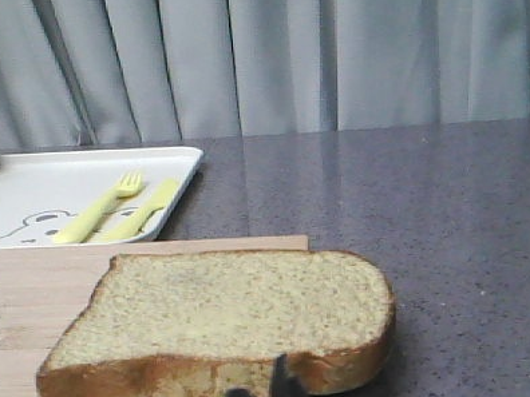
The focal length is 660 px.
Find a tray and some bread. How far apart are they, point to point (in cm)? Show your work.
Tray: pixel (24, 197), depth ≈ 58.9 cm
Bread: pixel (175, 325), depth ≈ 27.9 cm
Gap in the image plane ≈ 19.0 cm
Depth gap = 58.9 − 27.9 = 31.0 cm
Total distance = √(gap in the image plane² + depth gap²) = √(19.0² + 31.0²) = 36.4 cm
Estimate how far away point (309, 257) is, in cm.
33.4
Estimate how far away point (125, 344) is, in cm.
26.9
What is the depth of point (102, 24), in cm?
73.3
